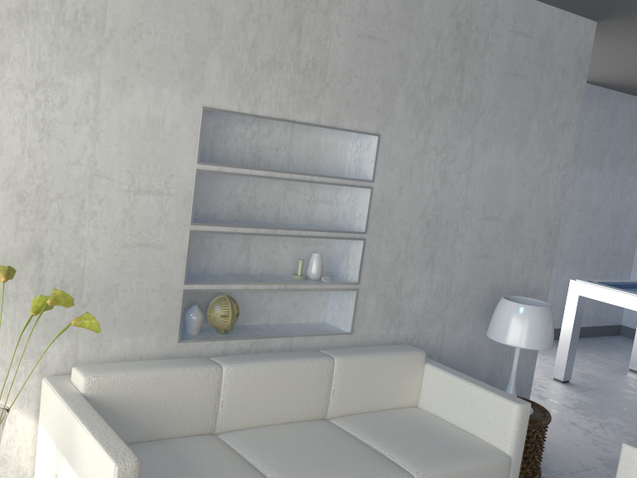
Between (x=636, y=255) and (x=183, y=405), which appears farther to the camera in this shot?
(x=636, y=255)

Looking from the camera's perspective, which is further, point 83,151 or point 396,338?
point 396,338

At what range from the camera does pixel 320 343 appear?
11.6 feet

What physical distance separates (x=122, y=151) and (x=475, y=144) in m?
1.91

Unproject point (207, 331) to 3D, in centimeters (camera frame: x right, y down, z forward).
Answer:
(-50, 42, 332)

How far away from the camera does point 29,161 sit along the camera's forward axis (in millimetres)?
2634

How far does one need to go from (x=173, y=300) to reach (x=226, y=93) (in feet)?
2.89

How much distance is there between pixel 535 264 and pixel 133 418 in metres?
2.60

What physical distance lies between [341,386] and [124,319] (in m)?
1.03

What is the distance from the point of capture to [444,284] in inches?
155

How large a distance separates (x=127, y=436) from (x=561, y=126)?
9.69 ft

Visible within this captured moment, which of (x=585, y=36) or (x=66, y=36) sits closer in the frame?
(x=66, y=36)

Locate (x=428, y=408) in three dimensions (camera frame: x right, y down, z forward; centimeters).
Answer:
(55, 84, 360)

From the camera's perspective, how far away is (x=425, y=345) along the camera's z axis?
394 cm

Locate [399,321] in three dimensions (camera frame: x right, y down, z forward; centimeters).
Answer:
(42, 43, 380)

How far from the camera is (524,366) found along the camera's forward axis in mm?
4470

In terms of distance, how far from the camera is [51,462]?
2.62 metres

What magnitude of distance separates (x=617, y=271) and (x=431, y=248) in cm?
468

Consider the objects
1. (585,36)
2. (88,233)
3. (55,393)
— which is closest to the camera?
(55,393)

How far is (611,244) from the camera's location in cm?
759

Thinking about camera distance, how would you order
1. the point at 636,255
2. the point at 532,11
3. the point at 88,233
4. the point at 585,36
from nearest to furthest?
the point at 88,233 < the point at 532,11 < the point at 585,36 < the point at 636,255

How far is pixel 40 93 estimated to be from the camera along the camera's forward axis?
2616mm

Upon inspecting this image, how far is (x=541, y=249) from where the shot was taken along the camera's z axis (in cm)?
436
